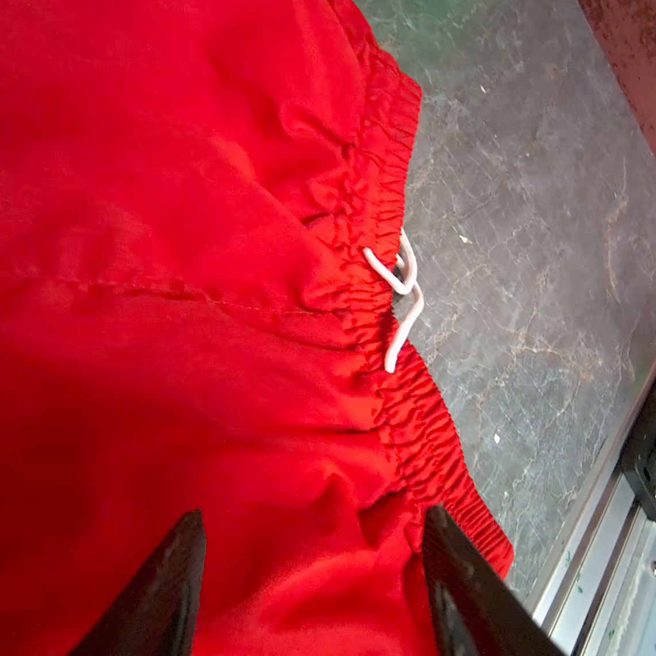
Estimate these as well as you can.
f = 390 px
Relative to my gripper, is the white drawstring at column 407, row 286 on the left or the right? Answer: right
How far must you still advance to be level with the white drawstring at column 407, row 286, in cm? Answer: 13.6 cm
